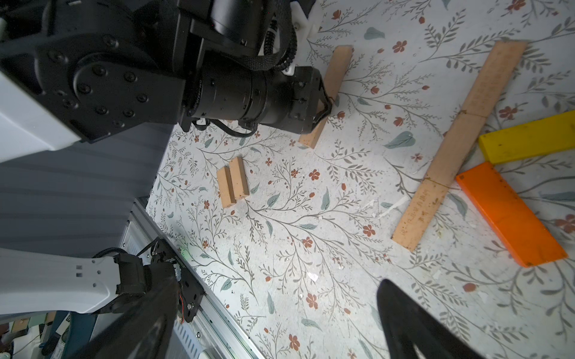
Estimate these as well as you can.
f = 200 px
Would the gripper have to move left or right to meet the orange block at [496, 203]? right
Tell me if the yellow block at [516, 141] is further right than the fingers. yes
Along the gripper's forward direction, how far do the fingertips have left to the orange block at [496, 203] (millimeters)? 100 mm
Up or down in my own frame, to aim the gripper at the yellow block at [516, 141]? up
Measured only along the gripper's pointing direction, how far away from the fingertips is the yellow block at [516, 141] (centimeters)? 12.4 cm
